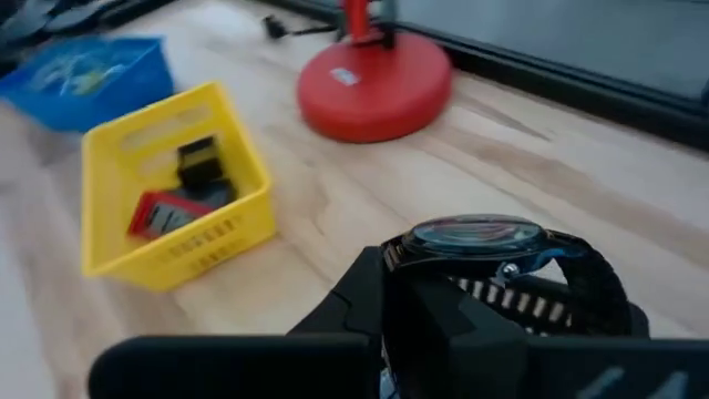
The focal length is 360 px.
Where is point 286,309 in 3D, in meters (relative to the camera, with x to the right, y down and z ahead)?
(-0.042, 0.067, 0.224)

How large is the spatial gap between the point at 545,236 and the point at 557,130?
23.6 cm

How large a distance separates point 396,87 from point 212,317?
229 mm

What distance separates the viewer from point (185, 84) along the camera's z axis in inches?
16.94

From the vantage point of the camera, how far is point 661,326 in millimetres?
185

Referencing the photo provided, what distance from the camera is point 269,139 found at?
0.34 metres

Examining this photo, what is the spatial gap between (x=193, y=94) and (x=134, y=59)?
0.16 meters

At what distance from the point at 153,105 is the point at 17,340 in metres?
0.19

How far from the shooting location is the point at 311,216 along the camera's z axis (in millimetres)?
269

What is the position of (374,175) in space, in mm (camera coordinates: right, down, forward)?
(16, -21, 285)

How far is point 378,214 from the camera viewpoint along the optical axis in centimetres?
26.0

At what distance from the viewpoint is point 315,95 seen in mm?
326

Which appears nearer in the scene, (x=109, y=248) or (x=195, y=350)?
(x=195, y=350)

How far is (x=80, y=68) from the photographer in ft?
1.25

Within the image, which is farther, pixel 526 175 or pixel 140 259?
pixel 526 175

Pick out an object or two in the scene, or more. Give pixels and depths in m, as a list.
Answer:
- round black disc [476,236]: 0.093 m

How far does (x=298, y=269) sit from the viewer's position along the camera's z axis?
24.1 centimetres

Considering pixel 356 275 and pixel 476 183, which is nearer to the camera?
pixel 356 275
